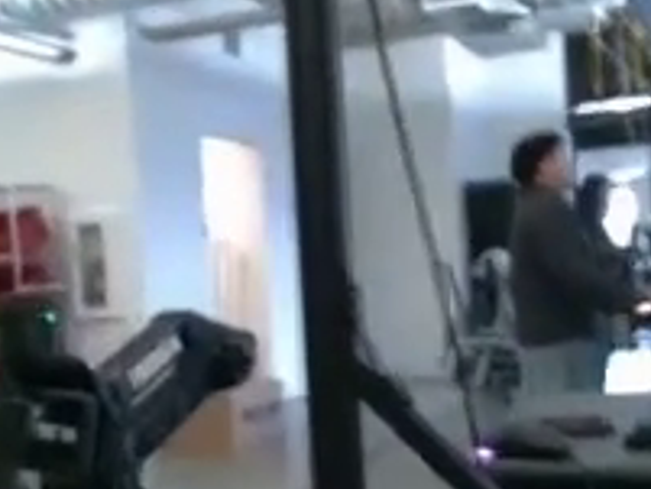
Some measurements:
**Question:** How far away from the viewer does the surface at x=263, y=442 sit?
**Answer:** 4.83 m

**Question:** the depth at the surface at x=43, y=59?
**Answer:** 5.35 m

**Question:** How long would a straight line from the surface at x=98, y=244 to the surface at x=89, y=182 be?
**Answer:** 0.31 m

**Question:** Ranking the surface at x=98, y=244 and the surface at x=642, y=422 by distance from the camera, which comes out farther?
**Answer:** The surface at x=98, y=244

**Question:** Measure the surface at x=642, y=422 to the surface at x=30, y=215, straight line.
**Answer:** 4.33 m

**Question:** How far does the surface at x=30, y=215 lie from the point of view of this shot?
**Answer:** 5.17 m

